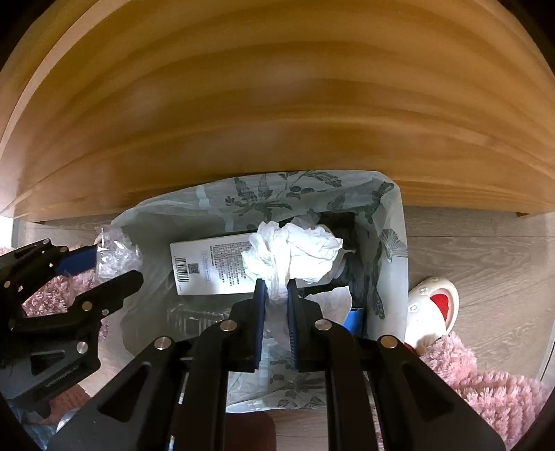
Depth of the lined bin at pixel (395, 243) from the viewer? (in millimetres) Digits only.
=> 132
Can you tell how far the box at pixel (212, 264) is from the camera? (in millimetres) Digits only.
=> 246
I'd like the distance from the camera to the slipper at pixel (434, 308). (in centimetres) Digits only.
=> 24.5
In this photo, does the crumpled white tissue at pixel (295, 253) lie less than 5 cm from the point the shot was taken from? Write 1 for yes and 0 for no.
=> 0
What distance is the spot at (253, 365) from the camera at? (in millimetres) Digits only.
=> 64
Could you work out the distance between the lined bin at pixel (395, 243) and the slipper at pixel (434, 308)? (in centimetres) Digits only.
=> 22.5
